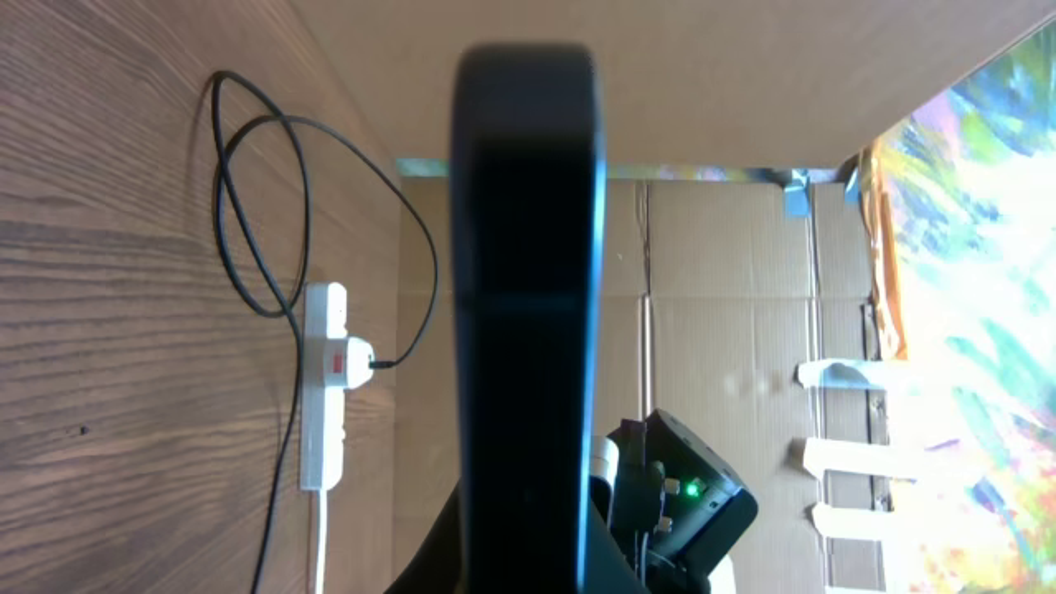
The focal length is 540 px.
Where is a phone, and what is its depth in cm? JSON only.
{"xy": [528, 282], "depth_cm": 5.1}
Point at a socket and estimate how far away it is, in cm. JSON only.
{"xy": [324, 388], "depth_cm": 52.5}
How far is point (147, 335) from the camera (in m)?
0.308
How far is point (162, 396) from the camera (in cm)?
32.0
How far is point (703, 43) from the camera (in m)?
0.581
